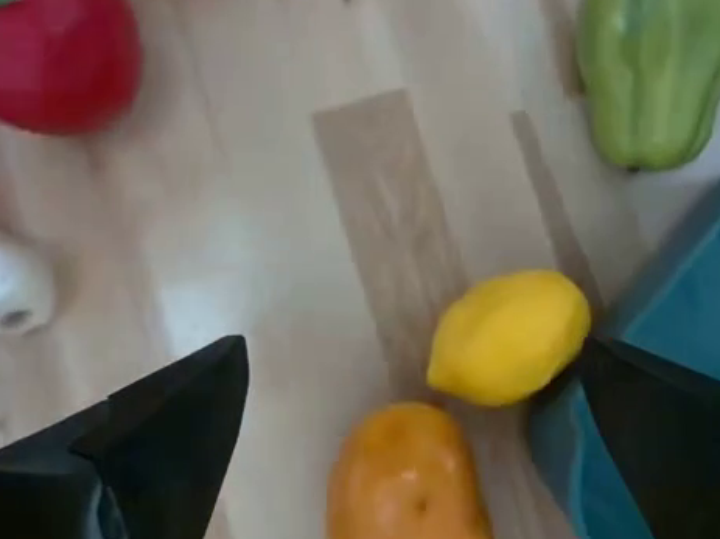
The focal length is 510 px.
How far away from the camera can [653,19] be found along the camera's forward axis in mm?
191

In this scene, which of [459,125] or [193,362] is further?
[459,125]

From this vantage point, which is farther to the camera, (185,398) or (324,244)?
(324,244)

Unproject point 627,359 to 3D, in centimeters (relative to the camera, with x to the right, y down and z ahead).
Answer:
(4.9, 1.6, 9.0)

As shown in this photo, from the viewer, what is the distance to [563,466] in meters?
0.172

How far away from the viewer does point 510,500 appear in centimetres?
22.6

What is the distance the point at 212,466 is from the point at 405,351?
0.479 ft

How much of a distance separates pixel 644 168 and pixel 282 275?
0.164 m

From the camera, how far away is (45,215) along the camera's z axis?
222 mm

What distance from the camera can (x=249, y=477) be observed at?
0.221m

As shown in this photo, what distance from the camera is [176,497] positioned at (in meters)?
0.077

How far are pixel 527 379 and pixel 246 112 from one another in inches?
6.53

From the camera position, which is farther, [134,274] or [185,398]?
[134,274]

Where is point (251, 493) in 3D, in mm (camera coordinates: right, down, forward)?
(-48, 99, 220)

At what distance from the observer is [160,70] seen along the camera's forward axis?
22.8cm

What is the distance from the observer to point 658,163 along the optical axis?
20.8 centimetres

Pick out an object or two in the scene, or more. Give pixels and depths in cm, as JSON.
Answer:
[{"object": "small rounded orange toy fruit", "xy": [401, 474], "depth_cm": 17.2}, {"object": "smooth yellow toy lemon", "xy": [507, 334], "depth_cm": 18.5}]

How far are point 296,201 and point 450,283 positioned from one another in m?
0.079
